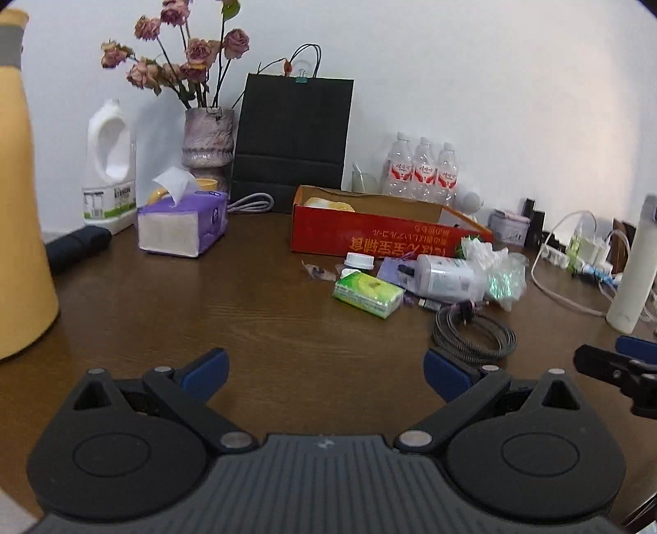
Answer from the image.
distance camera the surface at (332, 343) -> 26.1cm or so.
Please compare the surface at (241, 150) and the surface at (396, 238) and say which is nearer to the camera. -> The surface at (396, 238) is nearer.
Between the surface at (509, 322) and the surface at (383, 429), which is further from where the shot was taken? -> Looks like the surface at (509, 322).
